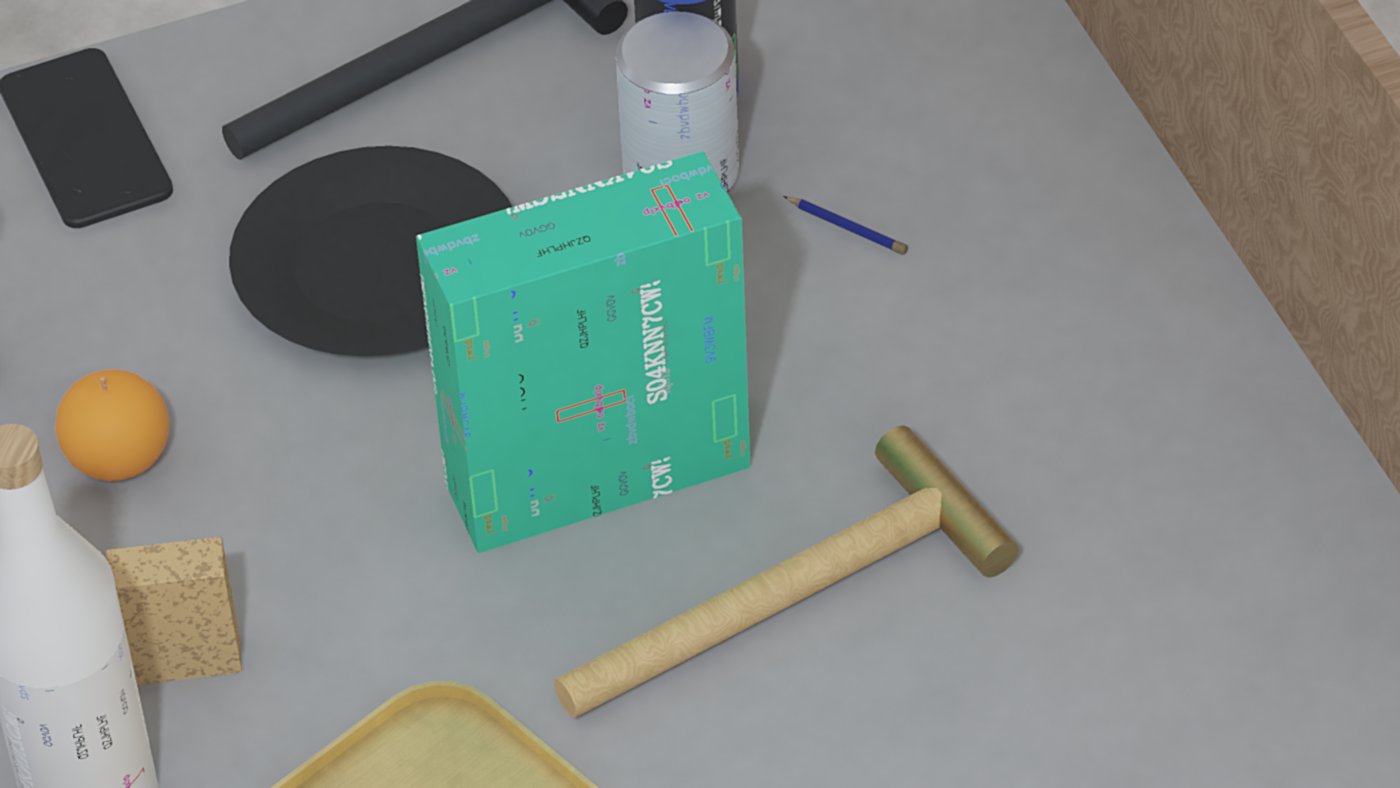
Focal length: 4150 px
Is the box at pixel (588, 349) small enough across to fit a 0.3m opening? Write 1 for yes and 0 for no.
1
